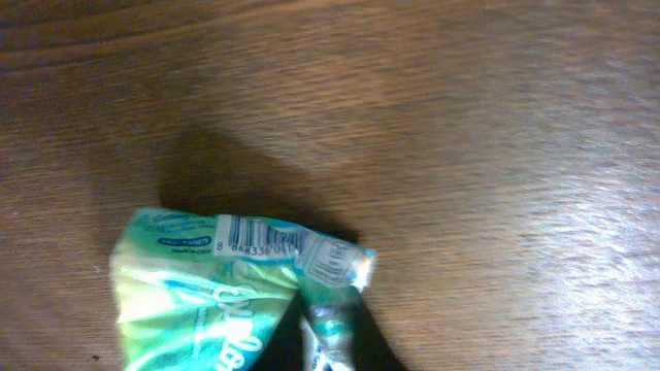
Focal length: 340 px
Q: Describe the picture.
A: A crumpled teal and yellow-green packet with a barcode lies on a dark brown wooden surface, with a blurry dark shape at the bottom edge.
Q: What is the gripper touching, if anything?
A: Possibly a packet; it's unclear
Q: Work out how far the gripper fingertips are from the packet seen at <206, 278>. Tell me briefly.
A: 3 centimetres in a straight line.
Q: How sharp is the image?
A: Blurry and low quality
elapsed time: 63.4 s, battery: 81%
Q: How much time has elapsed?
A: 63.4 seconds have elapsed.
